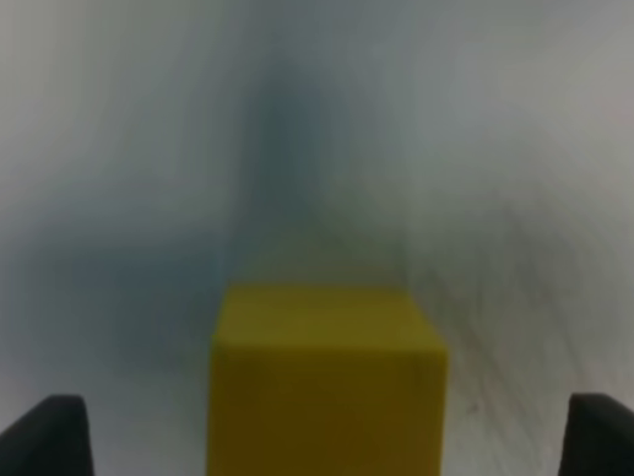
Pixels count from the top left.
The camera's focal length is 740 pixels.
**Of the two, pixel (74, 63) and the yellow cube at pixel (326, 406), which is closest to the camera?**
The yellow cube at pixel (326, 406).

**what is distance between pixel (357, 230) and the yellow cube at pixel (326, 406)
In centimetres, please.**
5.3 centimetres.

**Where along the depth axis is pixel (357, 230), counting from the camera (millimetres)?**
174 millimetres.

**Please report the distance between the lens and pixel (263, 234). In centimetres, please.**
17.4 centimetres.

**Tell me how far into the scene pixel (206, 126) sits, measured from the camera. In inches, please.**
6.6 inches.

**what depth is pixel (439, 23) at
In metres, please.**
0.166 metres.

